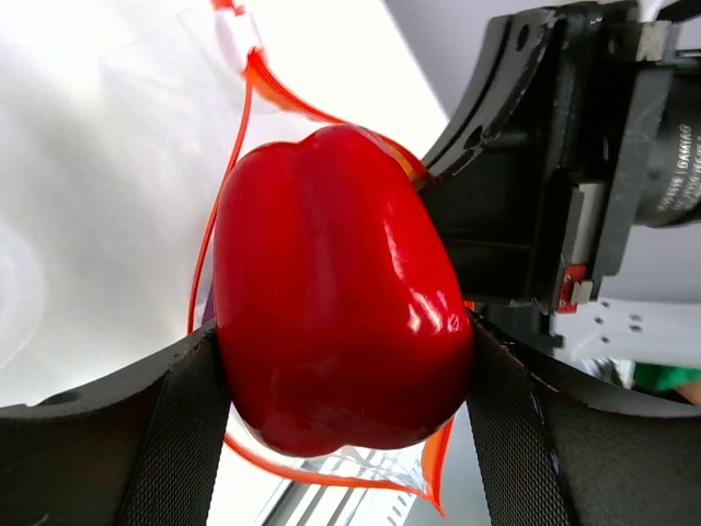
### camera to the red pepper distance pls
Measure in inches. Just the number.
3.9

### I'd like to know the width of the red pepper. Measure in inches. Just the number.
2.5

